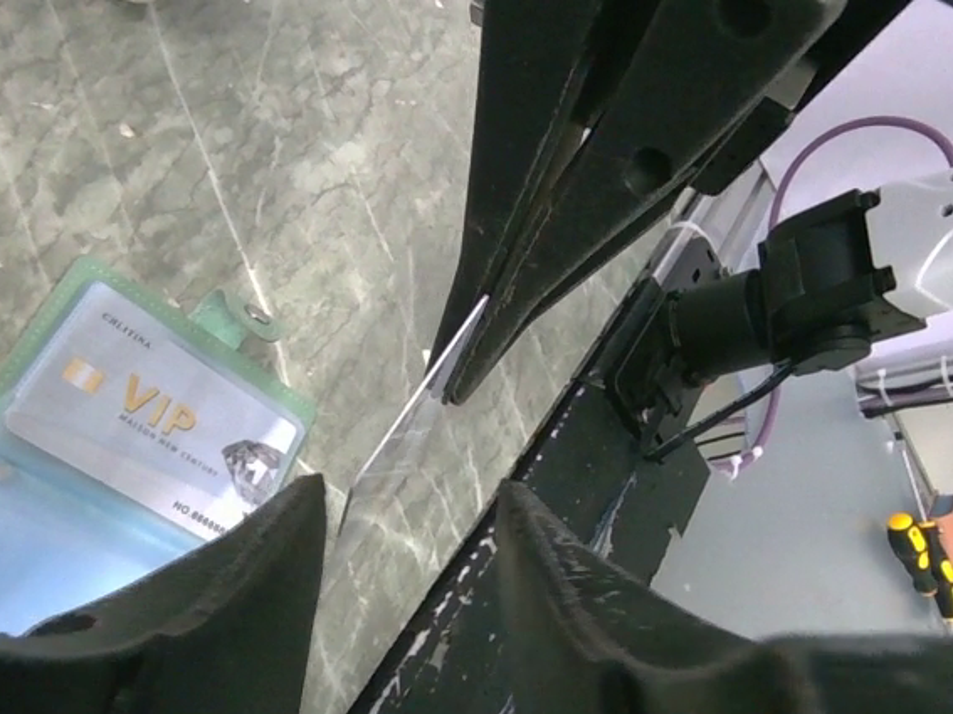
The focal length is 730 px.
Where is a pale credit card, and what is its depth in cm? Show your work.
Pixel: (128, 407)
Endpoints: (114, 488), (201, 356)
Apparent size = sqrt((201 - 114)^2 + (488 - 356)^2) = 158 px
Physical size ≈ 5.4 cm
Depth = focal length * physical size / apparent size = 730 * 5.4 / 158 = 24.9 cm
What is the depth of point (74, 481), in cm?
23.0
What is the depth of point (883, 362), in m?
0.733
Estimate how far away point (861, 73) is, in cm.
60.2
